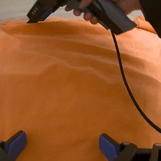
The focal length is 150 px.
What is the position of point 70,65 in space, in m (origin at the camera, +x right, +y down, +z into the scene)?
(-0.015, -0.025, 0.241)

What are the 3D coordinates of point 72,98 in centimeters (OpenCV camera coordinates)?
(-1.0, 2.4, 19.9)

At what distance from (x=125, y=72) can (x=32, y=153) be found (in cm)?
20.5

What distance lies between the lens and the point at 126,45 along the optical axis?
1.115 ft

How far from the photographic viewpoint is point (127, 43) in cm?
34.8

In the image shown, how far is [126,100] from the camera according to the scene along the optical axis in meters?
0.218

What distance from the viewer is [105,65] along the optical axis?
25.9cm

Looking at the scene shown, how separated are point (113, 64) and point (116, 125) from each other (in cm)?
12.0

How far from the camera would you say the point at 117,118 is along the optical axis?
0.634 feet

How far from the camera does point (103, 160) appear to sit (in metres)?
0.150

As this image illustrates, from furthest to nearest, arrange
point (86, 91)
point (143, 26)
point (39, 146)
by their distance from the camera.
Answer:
point (143, 26), point (86, 91), point (39, 146)

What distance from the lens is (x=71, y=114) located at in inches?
7.20

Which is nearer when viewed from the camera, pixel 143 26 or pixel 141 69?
pixel 141 69

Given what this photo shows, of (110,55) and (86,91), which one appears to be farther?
(110,55)

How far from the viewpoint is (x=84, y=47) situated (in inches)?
11.16

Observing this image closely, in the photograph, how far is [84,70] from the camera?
0.236 meters

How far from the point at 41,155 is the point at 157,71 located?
10.98 inches

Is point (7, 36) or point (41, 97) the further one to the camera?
point (7, 36)

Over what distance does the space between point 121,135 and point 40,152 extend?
10.3cm

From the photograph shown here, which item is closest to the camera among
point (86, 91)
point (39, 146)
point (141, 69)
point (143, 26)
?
point (39, 146)

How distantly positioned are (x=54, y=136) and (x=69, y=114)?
0.114 feet

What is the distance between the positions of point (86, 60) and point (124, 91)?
3.31 inches

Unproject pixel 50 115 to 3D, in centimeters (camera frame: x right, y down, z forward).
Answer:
(-3.6, 4.3, 17.6)
